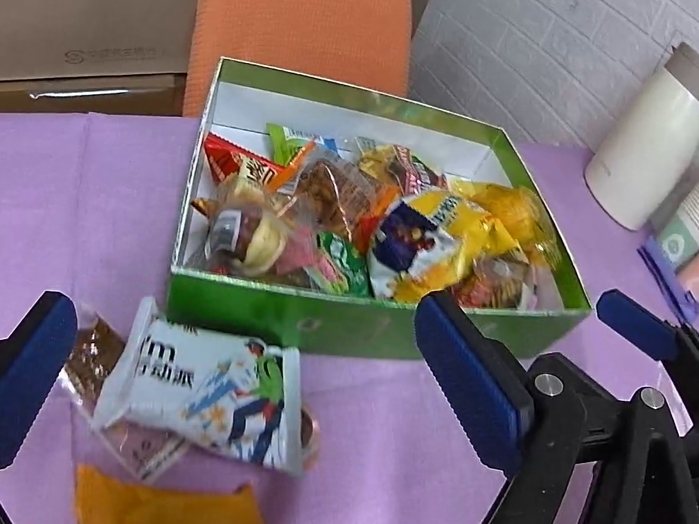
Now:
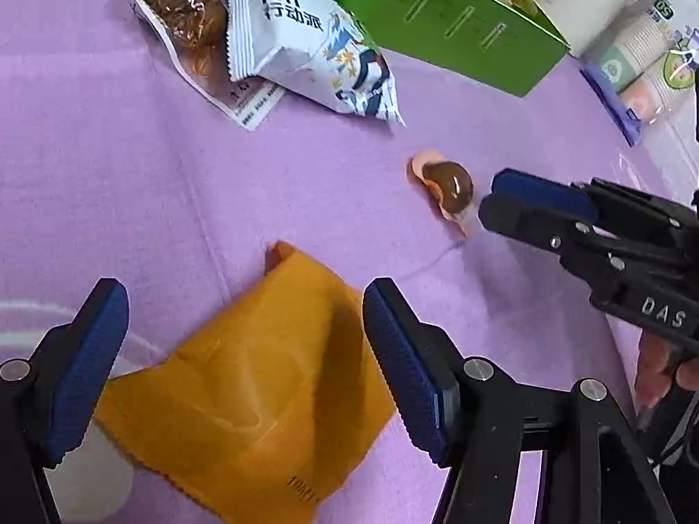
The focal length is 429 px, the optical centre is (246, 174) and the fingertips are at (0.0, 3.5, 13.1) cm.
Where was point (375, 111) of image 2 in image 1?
[261, 462]
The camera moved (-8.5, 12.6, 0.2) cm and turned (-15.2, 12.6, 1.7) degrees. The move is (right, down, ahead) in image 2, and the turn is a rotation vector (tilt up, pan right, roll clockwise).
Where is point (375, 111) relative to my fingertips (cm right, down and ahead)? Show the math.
Same point in image 1: (261, 462)
Lens distortion: too large to triangulate
Estimated depth ≈ 20.1 cm
Right of the camera ≈ 6.3 cm
Down from the camera ≈ -3.1 cm
Offset = (right, down, depth) - fingertips = (6.3, -3.1, 20.1) - (0.0, 3.5, 13.1) = (6.3, -6.6, 7.0) cm
Between the fingers? no
